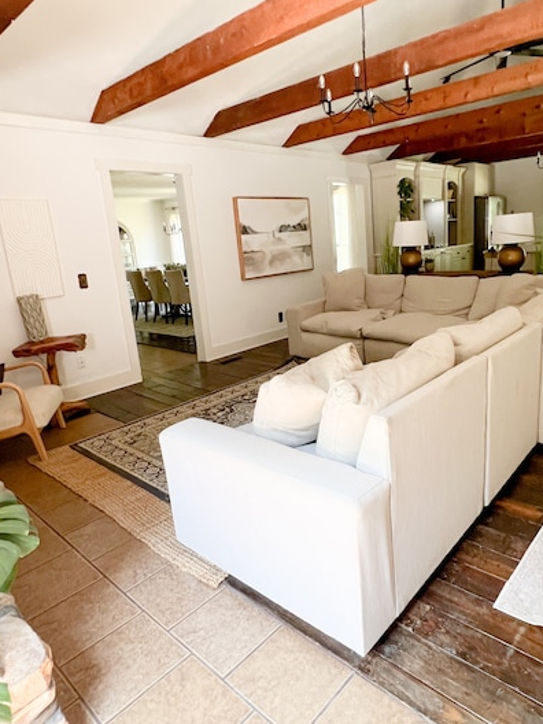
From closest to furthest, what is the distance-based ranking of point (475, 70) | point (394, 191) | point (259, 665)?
point (259, 665), point (475, 70), point (394, 191)

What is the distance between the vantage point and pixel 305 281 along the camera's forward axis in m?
6.11

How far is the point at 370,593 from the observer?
1.34 m

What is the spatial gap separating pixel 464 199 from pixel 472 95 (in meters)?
4.44

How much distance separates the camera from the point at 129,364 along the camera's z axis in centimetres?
455

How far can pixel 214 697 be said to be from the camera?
4.61 ft

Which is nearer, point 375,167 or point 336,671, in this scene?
point 336,671

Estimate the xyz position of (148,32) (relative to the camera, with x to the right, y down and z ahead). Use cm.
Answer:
(-82, -227, 308)

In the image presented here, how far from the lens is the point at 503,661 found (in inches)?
53.9

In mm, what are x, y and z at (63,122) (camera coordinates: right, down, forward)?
(-1697, -2000, 3832)

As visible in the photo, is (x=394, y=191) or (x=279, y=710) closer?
(x=279, y=710)

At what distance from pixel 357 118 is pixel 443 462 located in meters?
4.40

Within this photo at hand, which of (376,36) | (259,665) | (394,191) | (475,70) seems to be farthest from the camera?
(394,191)

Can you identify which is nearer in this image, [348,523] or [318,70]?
[348,523]

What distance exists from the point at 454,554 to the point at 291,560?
785 mm

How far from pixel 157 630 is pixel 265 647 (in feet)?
1.34

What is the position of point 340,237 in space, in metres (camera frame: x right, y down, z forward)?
(1.14, -1.98, 6.97)

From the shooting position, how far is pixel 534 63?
11.8 feet

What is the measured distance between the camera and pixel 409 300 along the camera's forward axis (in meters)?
4.47

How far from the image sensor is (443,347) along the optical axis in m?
1.74

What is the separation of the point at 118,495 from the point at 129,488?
0.24 feet

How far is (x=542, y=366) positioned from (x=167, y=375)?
11.5 feet

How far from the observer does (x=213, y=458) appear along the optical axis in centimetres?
165
